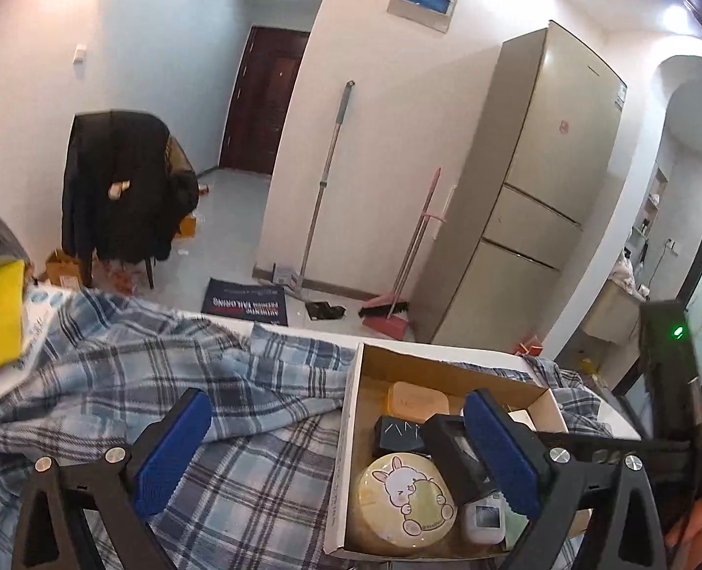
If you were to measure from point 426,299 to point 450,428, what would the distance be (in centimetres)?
145.1

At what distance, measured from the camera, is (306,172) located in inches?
57.06

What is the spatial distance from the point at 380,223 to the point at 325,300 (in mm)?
529

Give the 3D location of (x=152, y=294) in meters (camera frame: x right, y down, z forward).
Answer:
(-1.018, 0.038, 1.322)

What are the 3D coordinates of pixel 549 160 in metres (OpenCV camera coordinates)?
(0.808, -0.513, 0.967)

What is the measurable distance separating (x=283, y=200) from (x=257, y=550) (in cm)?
154.4

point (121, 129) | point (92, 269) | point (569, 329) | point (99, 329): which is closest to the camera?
point (99, 329)

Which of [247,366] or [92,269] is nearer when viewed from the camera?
[247,366]

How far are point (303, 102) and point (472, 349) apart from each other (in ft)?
4.51

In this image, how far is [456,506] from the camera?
5.77 inches

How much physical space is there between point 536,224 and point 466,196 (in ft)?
1.27

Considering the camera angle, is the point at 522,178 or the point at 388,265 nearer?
the point at 522,178

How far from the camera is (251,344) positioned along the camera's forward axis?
276 millimetres

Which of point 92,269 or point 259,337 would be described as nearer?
point 259,337

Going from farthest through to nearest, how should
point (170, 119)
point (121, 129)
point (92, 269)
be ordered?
point (170, 119) → point (92, 269) → point (121, 129)

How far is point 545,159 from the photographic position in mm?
965

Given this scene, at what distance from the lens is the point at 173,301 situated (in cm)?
134.1

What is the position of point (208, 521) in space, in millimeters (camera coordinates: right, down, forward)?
(-91, 151, 135)

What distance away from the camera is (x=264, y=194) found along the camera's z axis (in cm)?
317.9

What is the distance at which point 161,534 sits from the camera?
0.10 meters

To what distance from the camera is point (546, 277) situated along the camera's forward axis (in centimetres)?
124.2

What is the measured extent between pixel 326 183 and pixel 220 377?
1.39 meters

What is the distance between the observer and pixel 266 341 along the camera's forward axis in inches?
11.25
